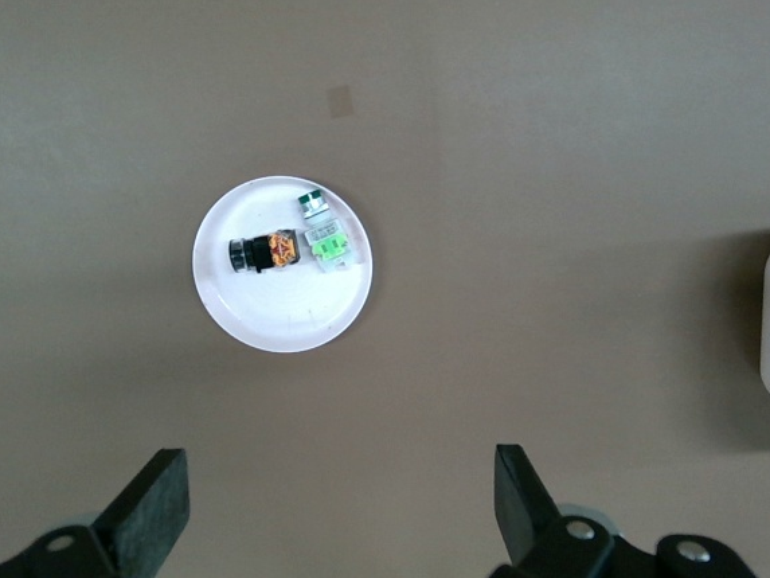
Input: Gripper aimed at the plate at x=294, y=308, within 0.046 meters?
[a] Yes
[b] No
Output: b
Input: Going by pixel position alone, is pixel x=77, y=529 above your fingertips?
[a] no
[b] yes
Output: a
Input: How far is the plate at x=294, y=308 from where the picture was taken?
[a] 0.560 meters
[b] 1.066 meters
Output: a
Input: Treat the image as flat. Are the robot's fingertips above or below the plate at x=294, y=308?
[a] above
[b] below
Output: b
